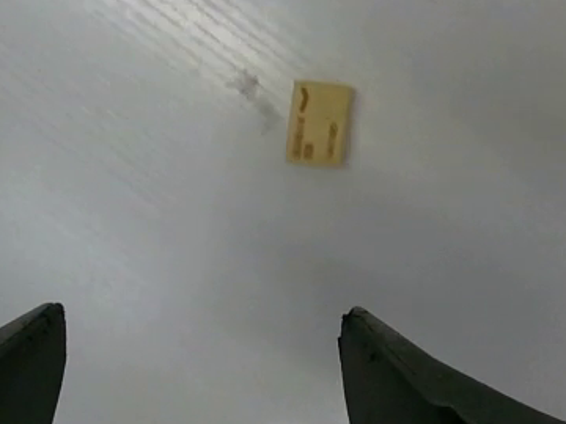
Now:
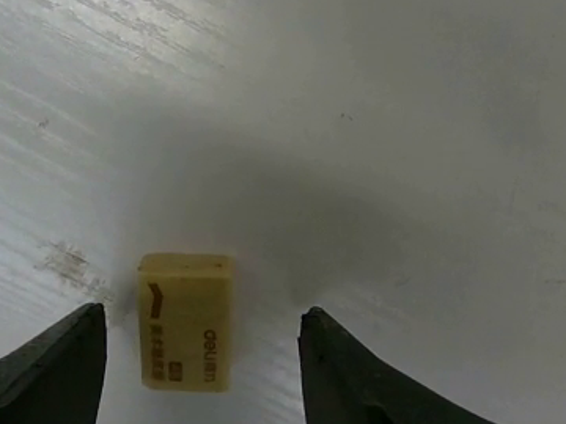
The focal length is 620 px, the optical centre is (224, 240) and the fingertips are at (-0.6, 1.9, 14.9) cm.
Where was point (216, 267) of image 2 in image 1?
[342, 86]
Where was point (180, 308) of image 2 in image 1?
[317, 105]
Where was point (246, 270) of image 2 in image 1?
[361, 97]
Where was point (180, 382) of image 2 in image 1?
[310, 159]
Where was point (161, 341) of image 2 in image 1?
[302, 129]
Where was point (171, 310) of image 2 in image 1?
[312, 107]
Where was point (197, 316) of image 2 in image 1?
[328, 111]
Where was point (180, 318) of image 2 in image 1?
[316, 113]
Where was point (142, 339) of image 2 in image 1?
[289, 129]
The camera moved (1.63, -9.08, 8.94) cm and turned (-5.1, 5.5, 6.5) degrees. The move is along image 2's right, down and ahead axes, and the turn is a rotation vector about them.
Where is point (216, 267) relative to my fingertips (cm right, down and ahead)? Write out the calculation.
Same point in image 1: (342, 86)
Lens distortion: small
Corrected for the turn = (342, 86) rotated by (5.1, -5.5, -6.5) degrees = (262, 19)
Parallax in y = 19 - 267 = -248 px
Pixels from centre = 19 - 240 = -221 px
Depth = (focal length · move down - pixels from centre · move ahead) / parallax = (620 · (-9.08) - (-221) · 8.94) / (-248) = (-5629.6 - (-1975.74)) / (-248) = -3653.86 / (-248) = 14.7 cm
Right of the camera = (x - centre x) · depth / focal length = (216 - 224) · 14.7 / 620 = -0.2 cm
Down from the camera = (y - centre y) · depth / focal length = (267 - 240) · 14.7 / 620 = 0.6 cm
Offset = (right, down, depth) - fingertips = (-0.2, 0.6, 14.7) - (-0.6, 1.9, 14.9) = (0.4, -1.3, -0.2) cm
Between the fingers? maybe
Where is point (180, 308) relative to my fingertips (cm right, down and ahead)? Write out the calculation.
Same point in image 1: (317, 105)
Lens distortion: small
Corrected for the turn = (317, 105) rotated by (5.1, -5.5, -6.5) degrees = (239, 41)
Parallax in y = 41 - 308 = -267 px
Pixels from centre = 41 - 240 = -199 px
Depth = (focal length · move down - pixels from centre · move ahead) / parallax = (620 · (-9.08) - (-199) · 8.94) / (-267) = (-5629.6 - (-1779.06)) / (-267) = -3850.54 / (-267) = 14.4 cm
Right of the camera = (x - centre x) · depth / focal length = (180 - 224) · 14.4 / 620 = -1.0 cm
Down from the camera = (y - centre y) · depth / focal length = (308 - 240) · 14.4 / 620 = 1.6 cm
Offset = (right, down, depth) - fingertips = (-1.0, 1.6, 14.4) - (-0.6, 1.9, 14.9) = (-0.4, -0.3, -0.5) cm
Between the fingers? yes
